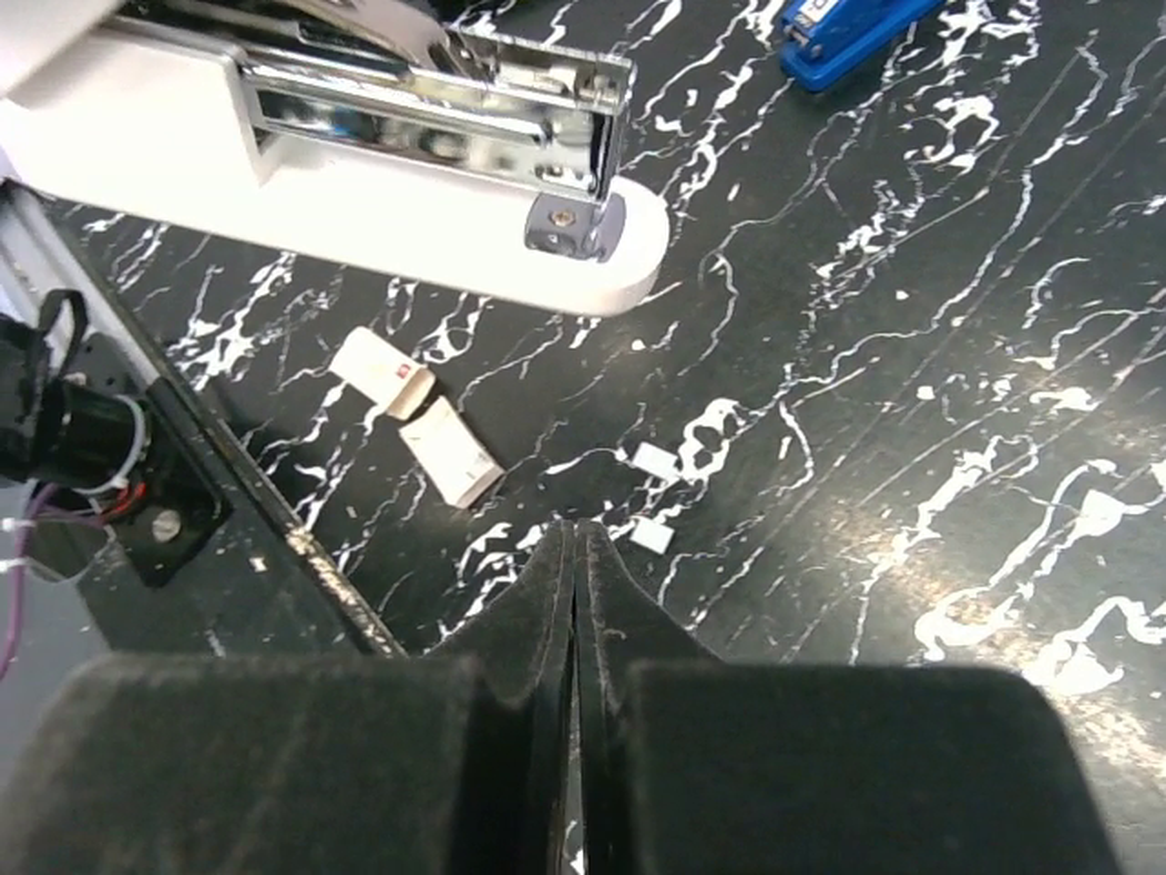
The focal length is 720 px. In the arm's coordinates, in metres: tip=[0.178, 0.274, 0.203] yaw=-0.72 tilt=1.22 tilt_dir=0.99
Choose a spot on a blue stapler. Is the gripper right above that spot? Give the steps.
Blue stapler: at (831, 35)
Spot straight below the gripper: (725, 619)
Error right in the picture: about 0.075 m
Error up in the picture: about 0.276 m
Picture right, in the arm's axes = (cos(yaw), sin(yaw)) = (cos(-0.72), sin(-0.72)) = (0.752, -0.659)
Picture up, in the arm's axes = (-sin(yaw), cos(yaw)) = (0.659, 0.752)
Move = error right * picture right + error up * picture up = 0.075 * (0.752, -0.659) + 0.276 * (0.659, 0.752) = (0.238, 0.158) m
New position = tip + move = (0.178, 0.274) + (0.238, 0.158) = (0.416, 0.432) m
Length of the move = sqrt(0.238^2 + 0.158^2) = 0.286 m
Lined up (within 0.02 m)? 0.286 >= 0.02, so no
